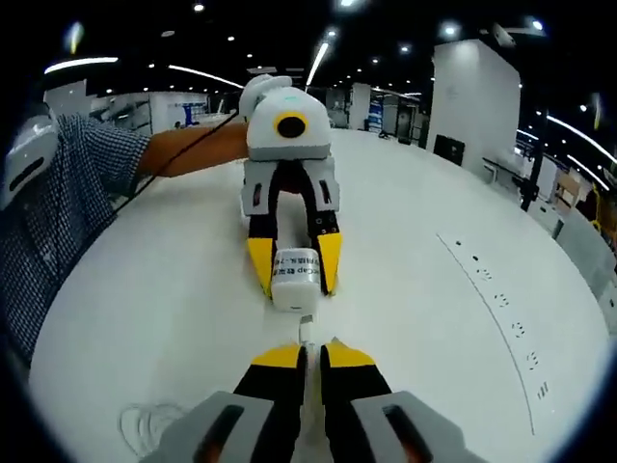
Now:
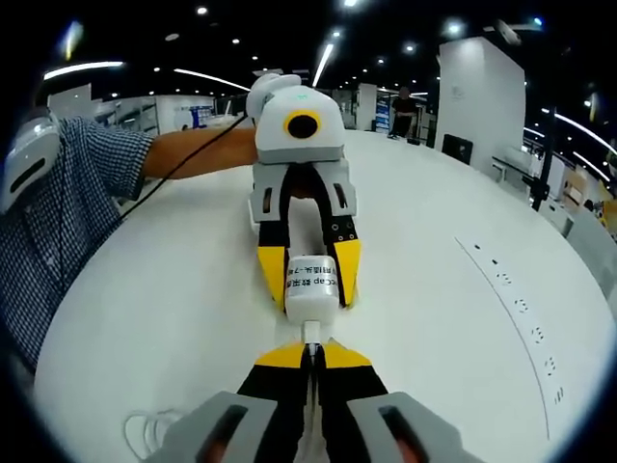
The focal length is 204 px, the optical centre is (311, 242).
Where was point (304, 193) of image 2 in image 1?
[291, 189]
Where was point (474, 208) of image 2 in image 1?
[461, 207]
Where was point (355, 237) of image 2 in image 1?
[337, 231]
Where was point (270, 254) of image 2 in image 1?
[259, 245]
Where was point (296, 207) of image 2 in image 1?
[284, 202]
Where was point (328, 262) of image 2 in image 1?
[311, 254]
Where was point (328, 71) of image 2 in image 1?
[322, 70]
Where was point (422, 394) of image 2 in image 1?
[402, 379]
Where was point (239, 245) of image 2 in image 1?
[230, 237]
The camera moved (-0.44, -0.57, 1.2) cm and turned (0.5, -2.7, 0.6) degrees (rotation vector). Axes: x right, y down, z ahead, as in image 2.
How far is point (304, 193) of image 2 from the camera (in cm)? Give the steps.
In image 1: (291, 189)
Lens distortion: small
Corrected for the turn = (291, 189) rotated by (-0.5, 2.7, -0.6) degrees = (300, 191)
Shift in x = 300 − 304 = -4 px, too small to triangulate
Depth by eye ≈ 22.2 cm
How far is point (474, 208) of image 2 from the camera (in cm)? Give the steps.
In image 1: (461, 207)
Lens distortion: too large to triangulate
Depth by eye ≈ 32.4 cm
